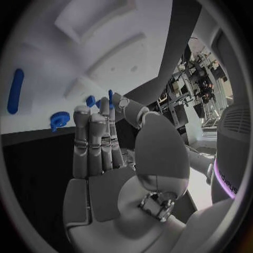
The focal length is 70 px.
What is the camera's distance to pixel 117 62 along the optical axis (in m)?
0.107

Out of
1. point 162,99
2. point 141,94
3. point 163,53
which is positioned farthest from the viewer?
point 162,99

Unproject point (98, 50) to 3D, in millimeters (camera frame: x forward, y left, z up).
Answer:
(78, 39, 90)

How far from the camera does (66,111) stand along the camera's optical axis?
160 millimetres

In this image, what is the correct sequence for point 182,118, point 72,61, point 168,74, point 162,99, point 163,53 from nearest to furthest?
point 72,61 < point 163,53 < point 168,74 < point 182,118 < point 162,99

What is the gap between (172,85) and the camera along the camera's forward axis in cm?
105.2

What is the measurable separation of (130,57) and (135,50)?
0.051ft

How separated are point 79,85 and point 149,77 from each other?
0.206m

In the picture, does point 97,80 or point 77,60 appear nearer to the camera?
point 77,60

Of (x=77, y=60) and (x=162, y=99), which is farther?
(x=162, y=99)

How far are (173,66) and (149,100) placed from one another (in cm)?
34.5

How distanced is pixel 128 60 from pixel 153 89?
26.2 centimetres

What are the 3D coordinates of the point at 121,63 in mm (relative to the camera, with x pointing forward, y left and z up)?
(115, 5, 96)

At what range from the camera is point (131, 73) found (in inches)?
6.02

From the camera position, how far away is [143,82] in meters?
0.225

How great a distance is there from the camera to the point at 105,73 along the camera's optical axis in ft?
0.394

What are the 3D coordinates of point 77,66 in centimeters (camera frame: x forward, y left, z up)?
(8.1, 7.5, 7.5)

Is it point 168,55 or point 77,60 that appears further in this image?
point 168,55

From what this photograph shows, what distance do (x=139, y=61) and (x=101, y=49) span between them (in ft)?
0.283

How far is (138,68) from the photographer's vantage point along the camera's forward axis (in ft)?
0.490

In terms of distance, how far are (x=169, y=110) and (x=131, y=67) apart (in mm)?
1320

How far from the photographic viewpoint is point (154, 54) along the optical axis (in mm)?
118

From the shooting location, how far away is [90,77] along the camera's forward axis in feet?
0.369
